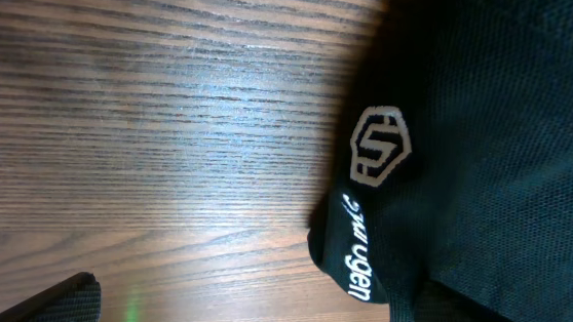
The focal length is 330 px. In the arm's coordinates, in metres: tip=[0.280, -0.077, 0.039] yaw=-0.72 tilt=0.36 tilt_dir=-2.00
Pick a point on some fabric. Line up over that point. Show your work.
Fabric: at (471, 212)
Where the gripper would land: (244, 167)
Error right in the picture ~ 0.063 m
Error up in the picture ~ 0.018 m, after correcting for the viewing angle (in raw pixels, the point is below the landing spot)
Picture right, in the arm's axes = (cos(yaw), sin(yaw)) = (cos(-0.72), sin(-0.72)) = (0.752, -0.659)
Picture up, in the arm's axes = (-sin(yaw), cos(yaw)) = (0.659, 0.752)
Move = error right * picture right + error up * picture up = 0.063 * (0.752, -0.659) + 0.018 * (0.659, 0.752) = (0.059, -0.028) m
Target = tip + move = (0.280, -0.077) + (0.059, -0.028) = (0.339, -0.105) m
Distance to move = sqrt(0.059**2 + (-0.028)**2) = 0.065 m
Lined up before moving (within 0.02 m)? 0.065 >= 0.02, so no
